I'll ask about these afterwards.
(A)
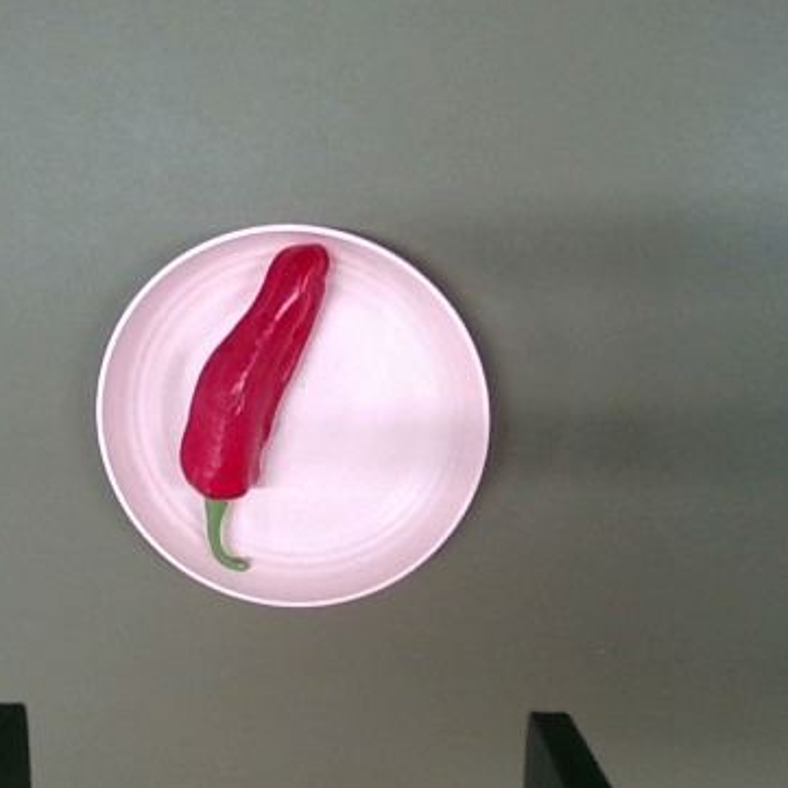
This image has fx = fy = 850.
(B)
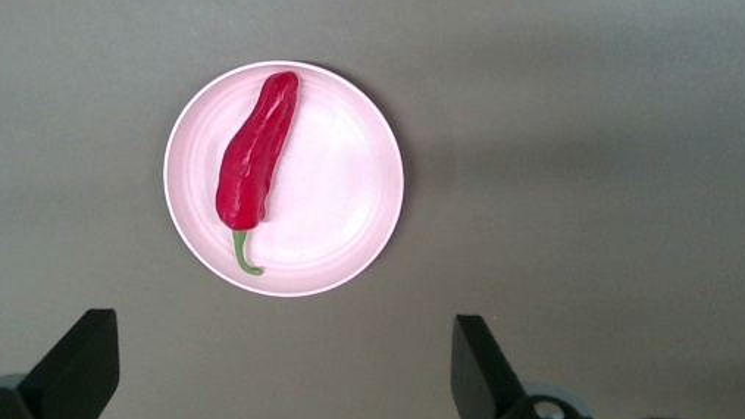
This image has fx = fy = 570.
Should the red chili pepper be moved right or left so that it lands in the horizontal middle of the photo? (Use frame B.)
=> right
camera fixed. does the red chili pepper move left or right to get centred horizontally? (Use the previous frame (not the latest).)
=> right
